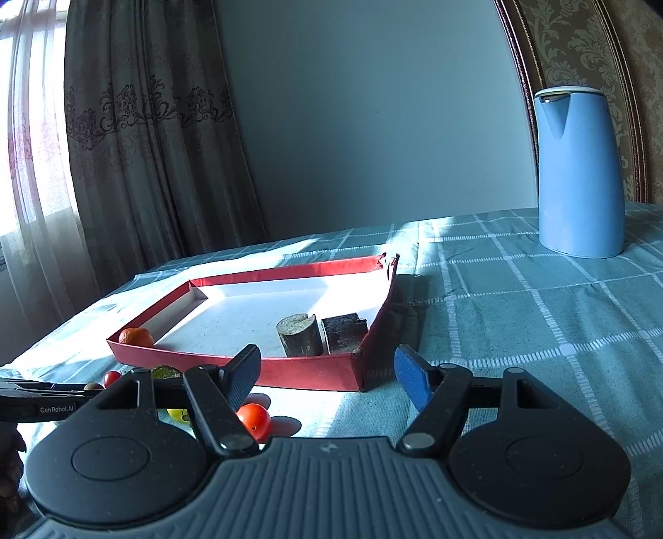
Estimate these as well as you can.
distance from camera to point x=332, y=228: 1.326 m
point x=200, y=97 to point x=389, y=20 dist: 0.872 m
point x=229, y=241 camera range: 1.354 m
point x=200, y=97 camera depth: 1.153 m
